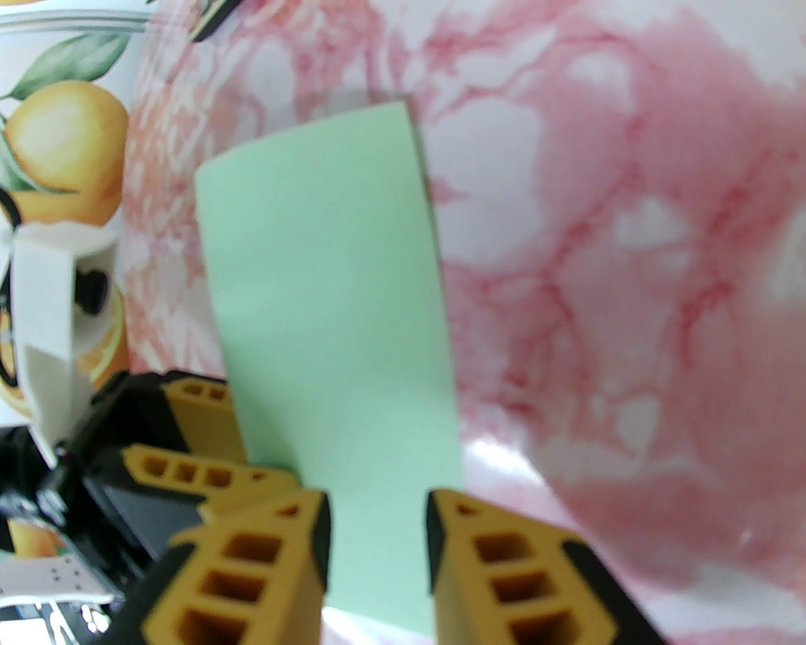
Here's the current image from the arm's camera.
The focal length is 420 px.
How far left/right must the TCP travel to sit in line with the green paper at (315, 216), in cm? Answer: 2.3 cm to the left
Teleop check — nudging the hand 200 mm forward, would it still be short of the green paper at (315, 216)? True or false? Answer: false
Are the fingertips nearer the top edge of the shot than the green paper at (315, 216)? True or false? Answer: false
